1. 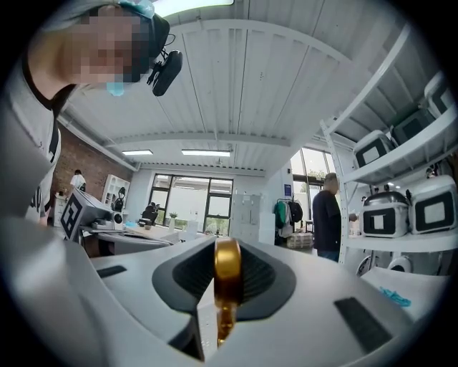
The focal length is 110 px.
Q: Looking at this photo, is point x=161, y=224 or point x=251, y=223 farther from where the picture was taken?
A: point x=161, y=224
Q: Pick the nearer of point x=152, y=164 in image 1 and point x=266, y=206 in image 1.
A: point x=266, y=206 in image 1
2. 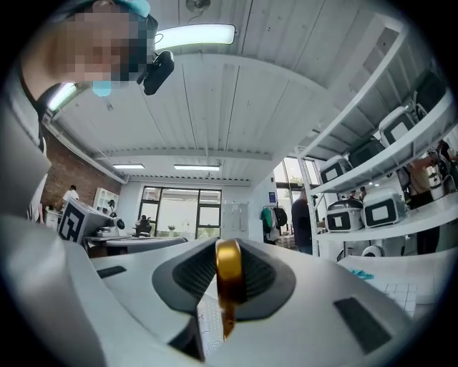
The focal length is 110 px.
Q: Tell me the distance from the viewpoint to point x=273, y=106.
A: around 1.41 meters
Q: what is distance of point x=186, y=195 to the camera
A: around 3.95 meters
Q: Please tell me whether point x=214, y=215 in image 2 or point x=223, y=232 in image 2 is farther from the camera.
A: point x=214, y=215 in image 2
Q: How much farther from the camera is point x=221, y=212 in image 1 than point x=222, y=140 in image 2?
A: 1.49 meters
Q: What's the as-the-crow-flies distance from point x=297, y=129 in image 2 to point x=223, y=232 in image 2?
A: around 3.19 meters
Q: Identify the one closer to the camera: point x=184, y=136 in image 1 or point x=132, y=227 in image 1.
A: point x=132, y=227 in image 1
